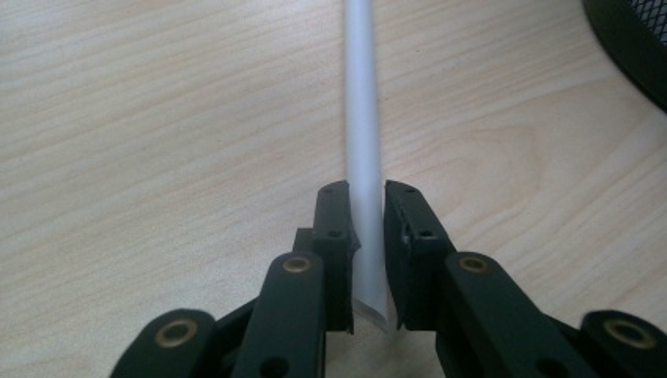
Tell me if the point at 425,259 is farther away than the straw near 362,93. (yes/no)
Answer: No
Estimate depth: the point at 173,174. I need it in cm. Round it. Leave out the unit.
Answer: 12
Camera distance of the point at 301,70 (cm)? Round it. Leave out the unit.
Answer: 14
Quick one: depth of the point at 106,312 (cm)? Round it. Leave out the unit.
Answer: 10
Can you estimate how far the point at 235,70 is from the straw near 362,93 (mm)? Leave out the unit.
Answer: 55
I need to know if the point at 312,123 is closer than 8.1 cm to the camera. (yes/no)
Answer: No
